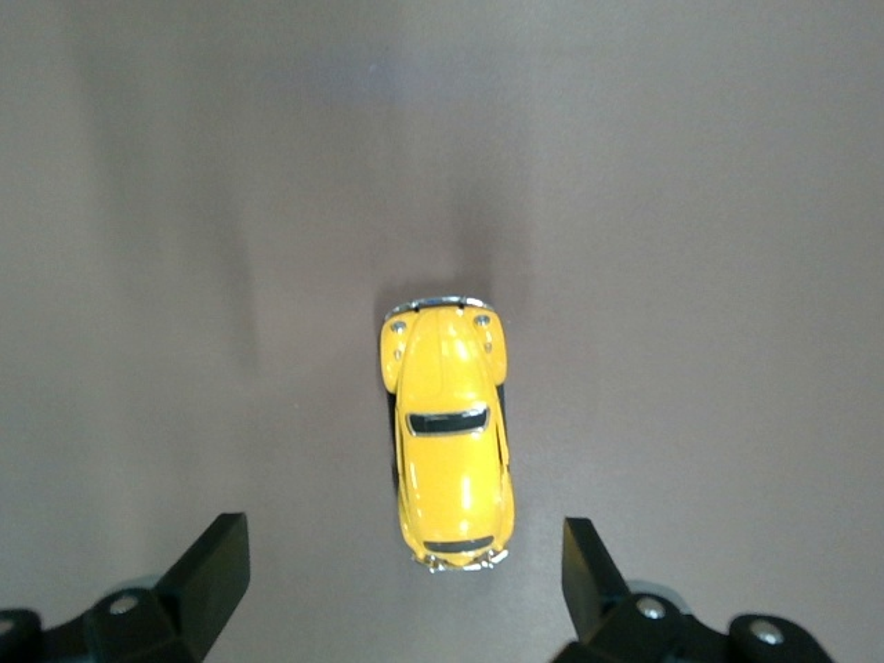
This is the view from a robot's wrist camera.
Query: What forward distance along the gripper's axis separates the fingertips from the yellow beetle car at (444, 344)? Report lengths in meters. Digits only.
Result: 0.036
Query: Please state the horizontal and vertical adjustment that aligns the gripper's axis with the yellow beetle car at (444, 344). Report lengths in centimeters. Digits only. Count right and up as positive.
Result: [1.1, 5.2]
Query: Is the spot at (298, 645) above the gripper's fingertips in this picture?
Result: no
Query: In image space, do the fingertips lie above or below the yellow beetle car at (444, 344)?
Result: below
